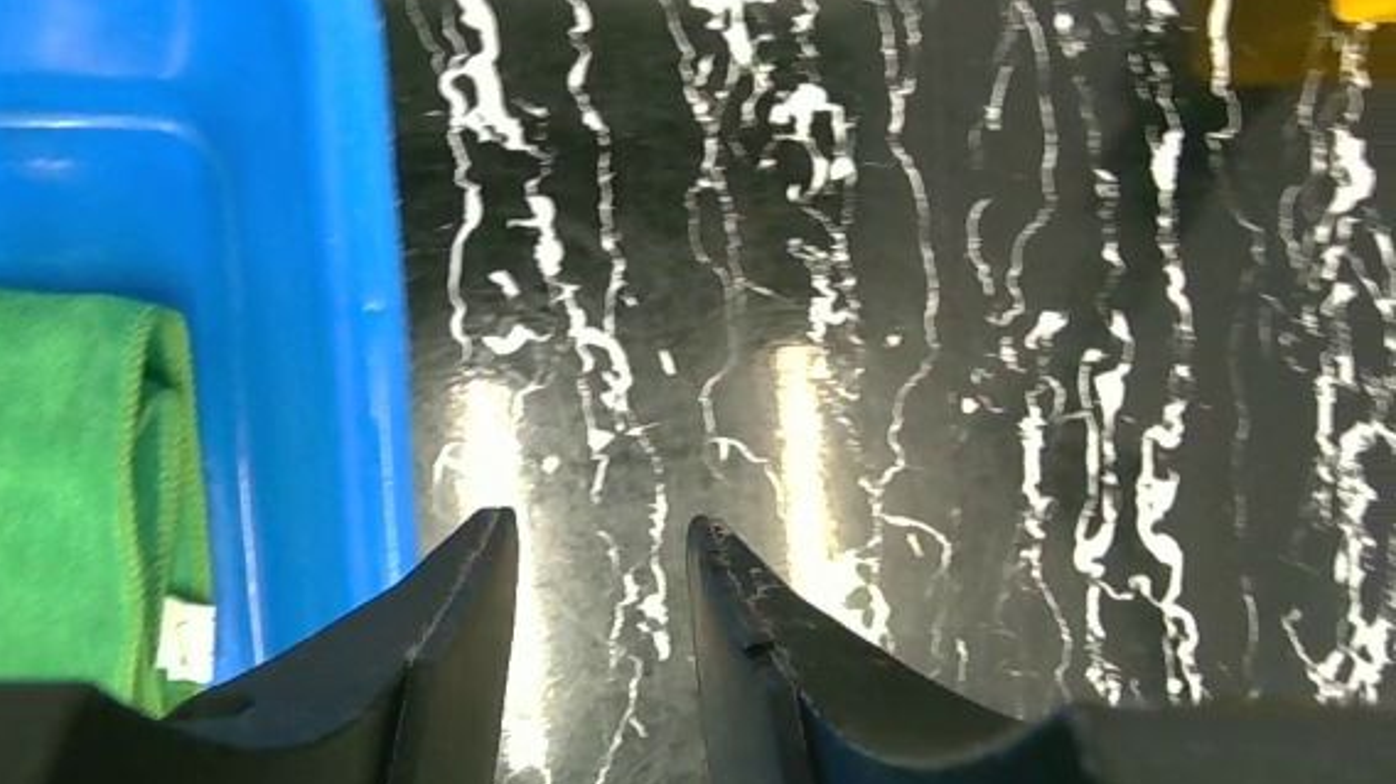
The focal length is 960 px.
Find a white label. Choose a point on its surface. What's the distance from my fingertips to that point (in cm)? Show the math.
Where the fingertips would meet: at (600, 539), depth: about 14.9 cm
White label: at (185, 652), depth: about 30.1 cm
Forward = object depth - fingertip depth = 30.1 - 14.9 = 15.2 cm
Right of the fingertips: about -13.3 cm
Down from the fingertips: about 5.6 cm
Straight-line distance = sqrt(forward^2 + right^2 + down^2) = sqrt(15.2^2 + (-13.3)^2 + 5.6^2) = 21.0 cm
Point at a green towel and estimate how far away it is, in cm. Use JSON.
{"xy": [15, 502], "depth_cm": 27.0}
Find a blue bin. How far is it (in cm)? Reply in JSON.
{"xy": [104, 55], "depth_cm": 25.6}
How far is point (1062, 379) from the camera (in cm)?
43.1
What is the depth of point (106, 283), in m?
0.296
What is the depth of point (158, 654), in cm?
29.9
